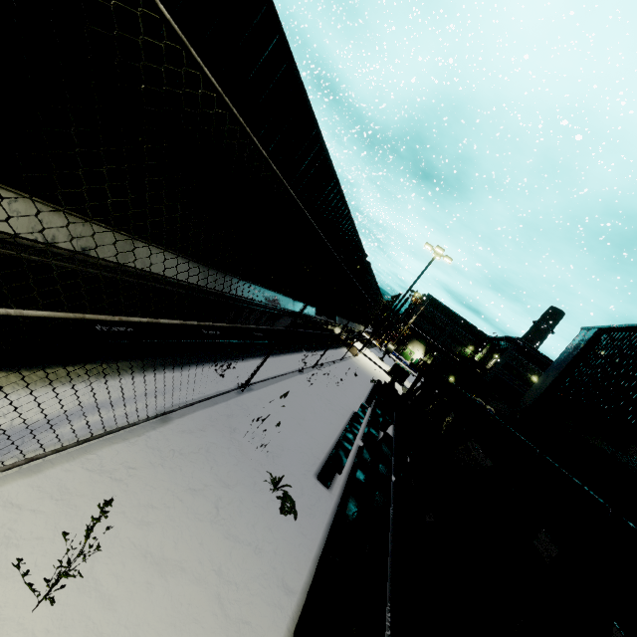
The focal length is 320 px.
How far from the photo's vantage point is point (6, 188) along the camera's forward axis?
2.04 meters

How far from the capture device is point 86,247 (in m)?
2.59

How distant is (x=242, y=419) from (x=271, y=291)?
8.16 ft

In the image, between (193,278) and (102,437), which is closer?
(102,437)

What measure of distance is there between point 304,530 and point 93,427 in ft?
8.91

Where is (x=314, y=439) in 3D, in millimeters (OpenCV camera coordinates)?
(-90, 2434, 6410)

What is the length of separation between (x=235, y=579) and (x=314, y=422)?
14.2 feet

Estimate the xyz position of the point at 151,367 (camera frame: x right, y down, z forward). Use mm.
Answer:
(-2355, 696, 4500)

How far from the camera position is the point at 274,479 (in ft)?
14.4

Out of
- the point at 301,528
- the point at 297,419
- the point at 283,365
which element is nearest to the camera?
the point at 301,528

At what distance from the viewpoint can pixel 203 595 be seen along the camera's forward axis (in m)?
2.58

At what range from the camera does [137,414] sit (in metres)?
3.69

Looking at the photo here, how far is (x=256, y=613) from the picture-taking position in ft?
9.00

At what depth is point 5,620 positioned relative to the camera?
1.80 metres

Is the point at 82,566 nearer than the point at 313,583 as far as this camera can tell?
Yes

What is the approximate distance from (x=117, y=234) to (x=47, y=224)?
1.96ft

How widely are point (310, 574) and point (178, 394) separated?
2731 mm

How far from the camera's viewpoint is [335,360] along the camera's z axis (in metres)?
14.6

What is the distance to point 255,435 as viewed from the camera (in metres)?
5.10

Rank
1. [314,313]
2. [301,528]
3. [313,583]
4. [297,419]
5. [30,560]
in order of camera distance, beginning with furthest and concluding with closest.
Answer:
1. [314,313]
2. [297,419]
3. [301,528]
4. [313,583]
5. [30,560]

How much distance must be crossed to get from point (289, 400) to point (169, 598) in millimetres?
4891

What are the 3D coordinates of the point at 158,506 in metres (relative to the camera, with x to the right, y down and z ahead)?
(-1.50, 1.76, 2.99)

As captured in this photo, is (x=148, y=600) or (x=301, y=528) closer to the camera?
(x=148, y=600)
